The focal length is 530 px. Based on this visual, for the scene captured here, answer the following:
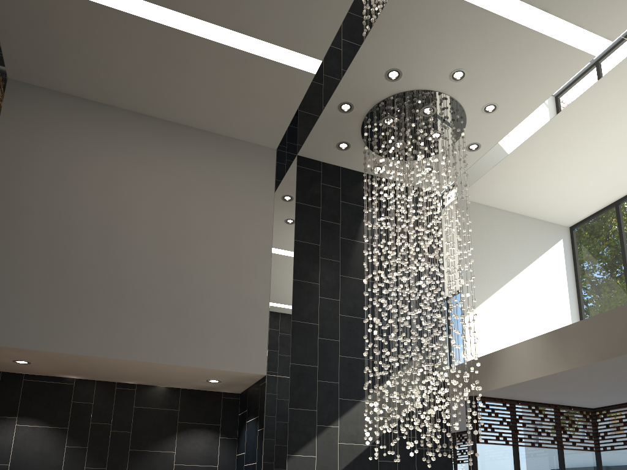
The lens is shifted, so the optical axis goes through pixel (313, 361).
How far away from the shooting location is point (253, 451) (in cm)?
651

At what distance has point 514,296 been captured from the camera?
8147 millimetres

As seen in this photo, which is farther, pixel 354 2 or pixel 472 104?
pixel 472 104

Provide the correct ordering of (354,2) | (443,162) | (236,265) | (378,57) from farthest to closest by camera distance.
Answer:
(236,265) → (443,162) → (378,57) → (354,2)

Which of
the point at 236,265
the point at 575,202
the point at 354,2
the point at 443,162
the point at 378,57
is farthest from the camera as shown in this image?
the point at 575,202

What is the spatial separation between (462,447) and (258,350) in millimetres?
3089

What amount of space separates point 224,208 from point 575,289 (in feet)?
19.2

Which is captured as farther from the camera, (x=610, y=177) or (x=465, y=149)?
(x=610, y=177)

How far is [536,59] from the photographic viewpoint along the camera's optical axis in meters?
5.61

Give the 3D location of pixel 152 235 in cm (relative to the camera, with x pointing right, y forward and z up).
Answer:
(-190, 623, 149)

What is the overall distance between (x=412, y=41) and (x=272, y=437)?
4.51 metres

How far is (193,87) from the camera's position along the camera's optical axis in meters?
6.10

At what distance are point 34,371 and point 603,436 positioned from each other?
26.0 ft

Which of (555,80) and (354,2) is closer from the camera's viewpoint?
(354,2)

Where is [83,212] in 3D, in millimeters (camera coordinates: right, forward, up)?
(-2608, 5989, 1699)

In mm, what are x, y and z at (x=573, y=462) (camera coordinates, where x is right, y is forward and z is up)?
(3850, 7820, -1499)

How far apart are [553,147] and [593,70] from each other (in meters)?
1.30

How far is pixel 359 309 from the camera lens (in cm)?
706

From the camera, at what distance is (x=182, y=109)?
6.44 meters

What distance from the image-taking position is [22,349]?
17.9 ft

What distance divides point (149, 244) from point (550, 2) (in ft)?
15.6

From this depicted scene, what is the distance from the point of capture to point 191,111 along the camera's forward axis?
255 inches

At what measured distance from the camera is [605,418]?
26.1ft
